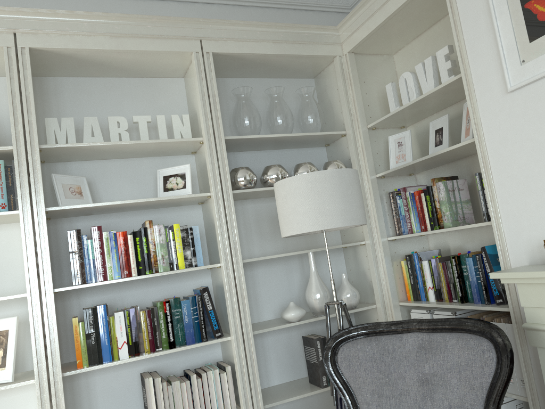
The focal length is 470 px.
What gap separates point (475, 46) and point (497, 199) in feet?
2.32

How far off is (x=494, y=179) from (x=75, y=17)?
2.26 meters

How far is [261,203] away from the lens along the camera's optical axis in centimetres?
317

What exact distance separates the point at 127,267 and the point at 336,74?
182 centimetres

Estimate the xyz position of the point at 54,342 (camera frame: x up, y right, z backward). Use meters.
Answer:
(-0.66, -1.04, -2.26)

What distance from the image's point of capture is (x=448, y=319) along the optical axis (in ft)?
6.38

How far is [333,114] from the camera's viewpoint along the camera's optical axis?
328cm

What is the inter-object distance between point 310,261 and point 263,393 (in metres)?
0.85

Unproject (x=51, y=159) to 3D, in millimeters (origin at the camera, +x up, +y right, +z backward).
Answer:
(253, -1241, -2654)

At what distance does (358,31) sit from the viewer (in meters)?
2.96

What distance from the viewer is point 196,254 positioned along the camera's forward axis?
2668mm

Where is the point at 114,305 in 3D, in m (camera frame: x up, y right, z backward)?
(-0.58, -0.91, -2.73)

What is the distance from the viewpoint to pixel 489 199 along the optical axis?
217cm

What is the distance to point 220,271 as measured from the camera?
9.05 ft

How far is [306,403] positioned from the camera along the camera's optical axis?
10.1 ft

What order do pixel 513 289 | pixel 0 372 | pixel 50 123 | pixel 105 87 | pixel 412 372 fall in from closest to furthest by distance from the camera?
pixel 412 372, pixel 513 289, pixel 0 372, pixel 50 123, pixel 105 87

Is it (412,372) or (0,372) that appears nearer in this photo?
(412,372)

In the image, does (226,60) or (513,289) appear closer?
(513,289)

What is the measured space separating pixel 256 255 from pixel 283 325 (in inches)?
21.0

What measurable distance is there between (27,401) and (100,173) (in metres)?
1.30

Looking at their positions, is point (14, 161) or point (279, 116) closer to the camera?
point (14, 161)

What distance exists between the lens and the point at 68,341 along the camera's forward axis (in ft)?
8.57

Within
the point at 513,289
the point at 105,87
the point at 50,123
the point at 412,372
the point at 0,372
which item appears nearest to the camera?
the point at 412,372
